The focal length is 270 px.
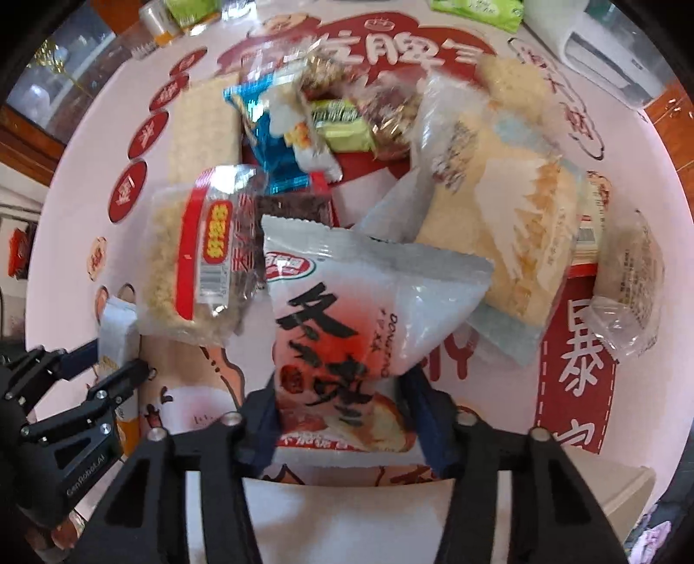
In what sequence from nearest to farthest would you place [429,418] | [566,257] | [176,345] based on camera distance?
1. [429,418]
2. [566,257]
3. [176,345]

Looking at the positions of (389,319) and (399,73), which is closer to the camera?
(389,319)

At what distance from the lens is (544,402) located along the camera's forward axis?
127 mm

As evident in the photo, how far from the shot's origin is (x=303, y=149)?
0.13 m

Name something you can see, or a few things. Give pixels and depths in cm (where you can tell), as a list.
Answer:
- white bag (347, 329): 7.9 cm
- large clear bread pack (507, 208)
- green wrapper (342, 121): 13.3 cm
- blue wrapper (269, 139): 11.9 cm

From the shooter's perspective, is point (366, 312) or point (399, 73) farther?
point (399, 73)

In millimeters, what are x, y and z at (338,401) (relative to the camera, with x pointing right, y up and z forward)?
(-3, -34, 83)

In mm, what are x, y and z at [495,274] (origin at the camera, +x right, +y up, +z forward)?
(69, 11, 110)

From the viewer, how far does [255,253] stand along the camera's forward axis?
0.391 ft

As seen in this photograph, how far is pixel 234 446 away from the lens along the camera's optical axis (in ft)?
0.21

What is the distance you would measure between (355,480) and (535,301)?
143 mm

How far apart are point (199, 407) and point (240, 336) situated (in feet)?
0.19

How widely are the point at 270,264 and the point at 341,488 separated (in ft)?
0.44

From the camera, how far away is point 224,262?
11.2cm

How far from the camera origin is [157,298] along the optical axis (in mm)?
113

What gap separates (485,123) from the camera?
0.354 feet

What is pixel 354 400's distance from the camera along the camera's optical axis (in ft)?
0.28

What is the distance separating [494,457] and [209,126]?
0.717 feet
